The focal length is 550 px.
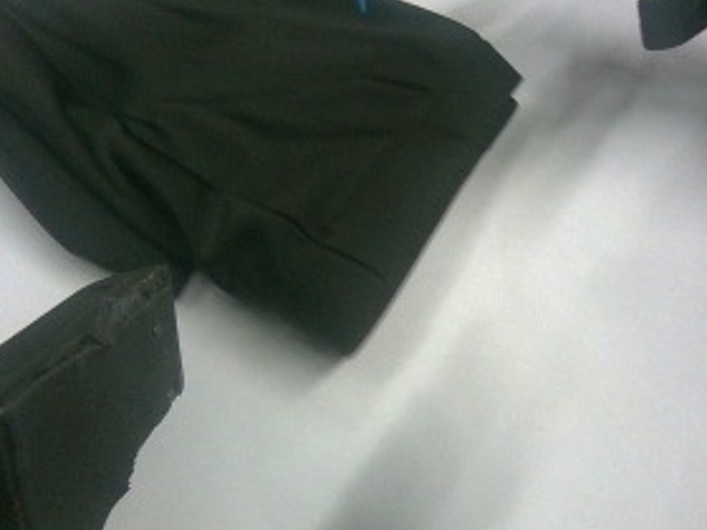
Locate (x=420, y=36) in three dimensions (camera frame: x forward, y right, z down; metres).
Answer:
(0.259, 0.032, -0.109)

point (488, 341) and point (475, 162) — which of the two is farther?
point (475, 162)

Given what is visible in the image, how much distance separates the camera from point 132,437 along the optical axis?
0.248ft

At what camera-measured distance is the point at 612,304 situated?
210mm

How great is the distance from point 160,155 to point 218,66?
6.2cm

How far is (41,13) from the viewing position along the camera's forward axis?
0.24 meters

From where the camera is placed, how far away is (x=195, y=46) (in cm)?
25.1

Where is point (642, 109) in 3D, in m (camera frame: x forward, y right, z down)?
(0.285, 0.157, -0.085)

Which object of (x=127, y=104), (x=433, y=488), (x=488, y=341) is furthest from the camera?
(x=127, y=104)

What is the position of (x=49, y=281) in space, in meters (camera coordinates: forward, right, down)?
(0.185, -0.097, 0.005)

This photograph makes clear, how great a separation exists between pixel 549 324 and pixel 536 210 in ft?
0.18

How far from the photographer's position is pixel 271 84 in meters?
0.24

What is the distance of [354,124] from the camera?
0.746 feet

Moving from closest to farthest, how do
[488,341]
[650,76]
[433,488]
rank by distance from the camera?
1. [433,488]
2. [488,341]
3. [650,76]

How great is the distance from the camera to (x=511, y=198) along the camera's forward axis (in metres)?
0.23

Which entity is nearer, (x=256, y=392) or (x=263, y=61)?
(x=256, y=392)

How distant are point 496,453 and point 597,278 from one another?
0.292 feet

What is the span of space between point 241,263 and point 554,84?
0.21 m

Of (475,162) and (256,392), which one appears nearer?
(256,392)

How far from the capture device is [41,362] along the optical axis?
0.205 ft

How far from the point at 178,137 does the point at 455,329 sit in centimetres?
12.9

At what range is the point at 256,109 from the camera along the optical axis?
0.23 metres

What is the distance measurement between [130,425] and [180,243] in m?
0.11
